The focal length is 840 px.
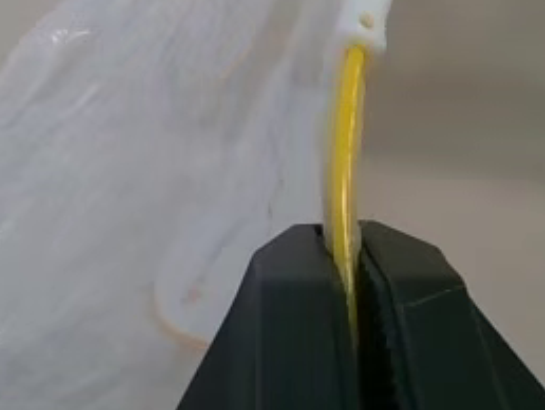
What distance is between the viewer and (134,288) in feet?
0.596

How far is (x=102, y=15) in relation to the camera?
270mm

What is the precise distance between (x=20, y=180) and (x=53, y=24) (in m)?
0.081

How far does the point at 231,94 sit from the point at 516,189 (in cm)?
7.8

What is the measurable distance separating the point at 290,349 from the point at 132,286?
0.116 meters

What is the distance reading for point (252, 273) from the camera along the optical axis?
3.21 inches

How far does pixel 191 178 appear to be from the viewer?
0.200 m

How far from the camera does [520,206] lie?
0.569ft

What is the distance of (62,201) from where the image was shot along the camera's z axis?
0.209 metres

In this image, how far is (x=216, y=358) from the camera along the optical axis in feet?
0.246

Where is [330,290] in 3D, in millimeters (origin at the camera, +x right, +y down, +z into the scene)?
(5, 8, 78)

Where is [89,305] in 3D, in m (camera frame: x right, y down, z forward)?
(-0.040, 0.022, 0.182)

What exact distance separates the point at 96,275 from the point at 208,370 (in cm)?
11.8

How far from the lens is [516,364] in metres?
0.072
